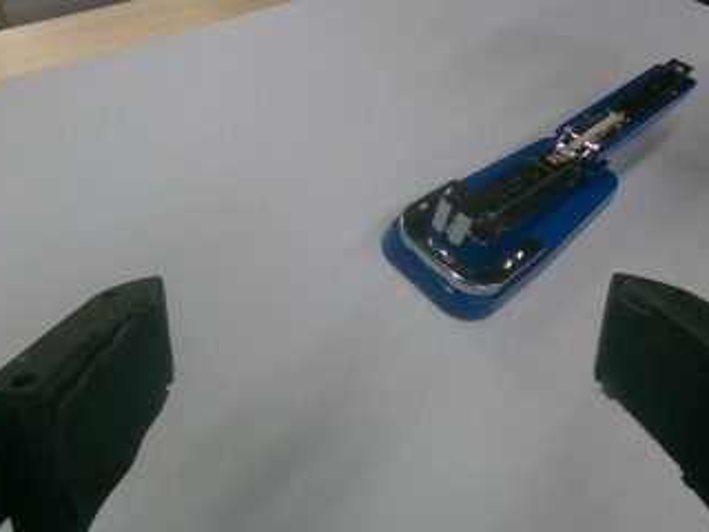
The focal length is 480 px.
Operator: Which of the spot at pixel (375,58) and the spot at pixel (707,404) is at the greater distance from the camera?
A) the spot at pixel (375,58) B) the spot at pixel (707,404)
Robot: A
Operator: How far off is the spot at pixel (204,420) from the spot at pixel (707,404)?
A) 3.3 inches B) 5.4 inches C) 8.9 inches
Robot: B
Operator: How far do you reckon the spot at pixel (176,404) is from the spot at pixel (510,406)?
A) 4.7 inches B) 6.8 inches C) 10.0 inches
Robot: A
